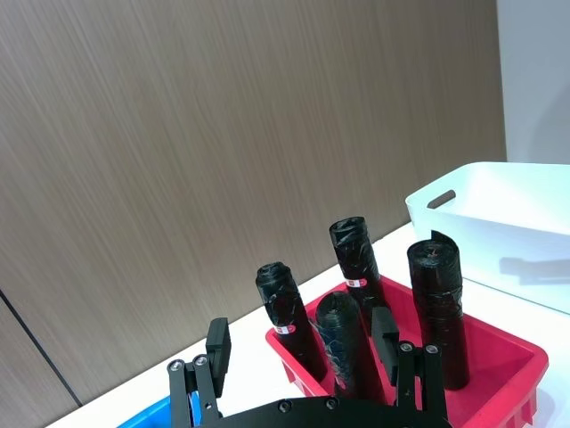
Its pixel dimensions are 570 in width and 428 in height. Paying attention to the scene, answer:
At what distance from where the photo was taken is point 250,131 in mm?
558

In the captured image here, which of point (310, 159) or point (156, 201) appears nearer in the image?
point (156, 201)

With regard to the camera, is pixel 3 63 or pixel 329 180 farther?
pixel 329 180

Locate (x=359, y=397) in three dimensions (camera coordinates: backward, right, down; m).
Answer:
(-0.304, 0.063, 0.164)

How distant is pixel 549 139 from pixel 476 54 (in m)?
0.24

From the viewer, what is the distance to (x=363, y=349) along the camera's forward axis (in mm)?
298

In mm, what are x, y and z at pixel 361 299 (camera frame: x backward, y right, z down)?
(-448, 95, 115)

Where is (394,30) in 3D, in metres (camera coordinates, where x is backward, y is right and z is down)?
(-0.640, 0.197, -0.328)

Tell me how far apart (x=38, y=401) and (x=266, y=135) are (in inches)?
20.20

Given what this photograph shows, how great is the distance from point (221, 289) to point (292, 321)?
0.736ft

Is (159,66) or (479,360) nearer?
(479,360)

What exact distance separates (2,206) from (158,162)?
19.7 cm

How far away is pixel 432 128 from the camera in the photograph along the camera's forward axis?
72.9 centimetres

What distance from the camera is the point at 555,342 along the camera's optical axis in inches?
15.20

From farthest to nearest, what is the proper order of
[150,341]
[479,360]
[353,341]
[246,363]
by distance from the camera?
[150,341]
[246,363]
[479,360]
[353,341]

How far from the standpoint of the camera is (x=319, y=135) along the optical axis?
2.014ft

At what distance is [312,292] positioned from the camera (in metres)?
0.62

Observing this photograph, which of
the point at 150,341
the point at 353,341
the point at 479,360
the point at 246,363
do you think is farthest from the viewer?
the point at 150,341

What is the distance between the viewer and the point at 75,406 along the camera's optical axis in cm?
51.8

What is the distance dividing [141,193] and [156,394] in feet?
0.95

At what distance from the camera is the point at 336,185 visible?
649mm

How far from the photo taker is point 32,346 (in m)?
0.48

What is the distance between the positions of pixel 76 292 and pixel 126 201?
0.478 ft
